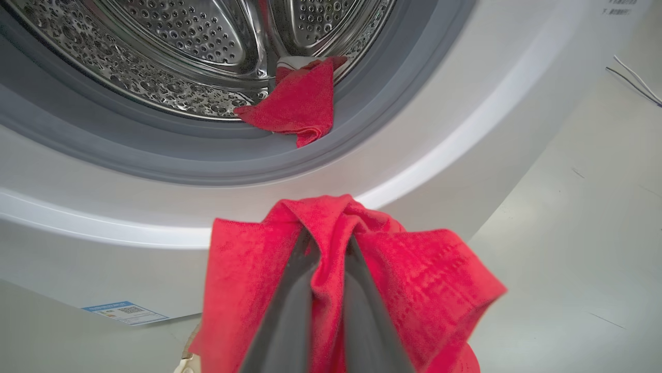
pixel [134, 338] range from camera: 427 millimetres
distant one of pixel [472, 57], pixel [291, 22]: Pixel [291, 22]
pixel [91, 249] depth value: 229 millimetres
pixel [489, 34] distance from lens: 160 millimetres
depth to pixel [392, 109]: 195 millimetres
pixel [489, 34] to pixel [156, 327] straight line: 603 millimetres
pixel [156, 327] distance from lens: 441 millimetres
